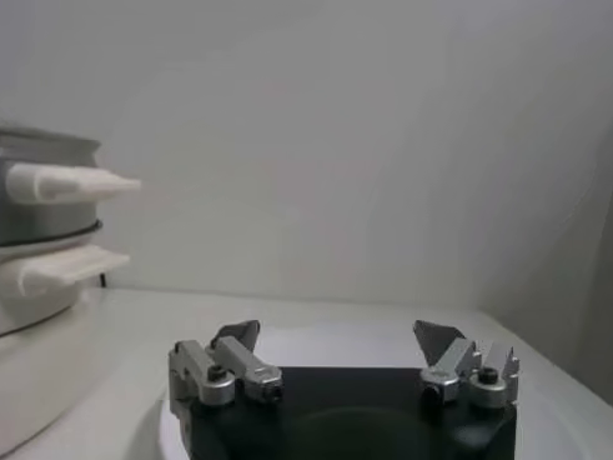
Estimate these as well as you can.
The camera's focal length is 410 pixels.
Q1. Point x=598, y=394 is how far from point x=552, y=166 in mm? Answer in a sentence.
A1. The direct distance between point x=552, y=166 and point x=598, y=394 works out to 425 millimetres.

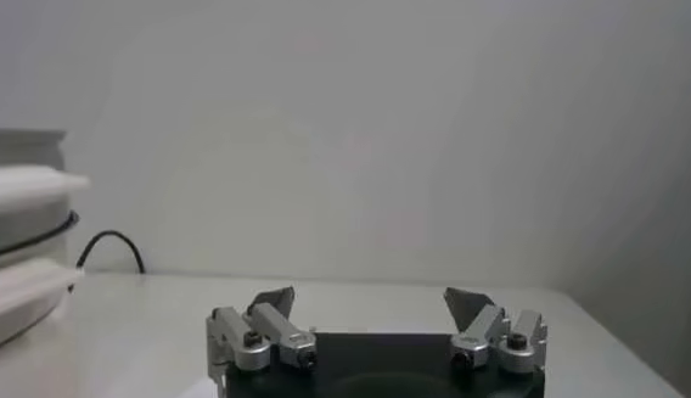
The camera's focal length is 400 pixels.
Q2. Point x=163, y=331 is how far from point x=299, y=202 in mm? Answer in a sentence.
A2. The direct distance between point x=299, y=202 and point x=163, y=331 works out to 240 millimetres.

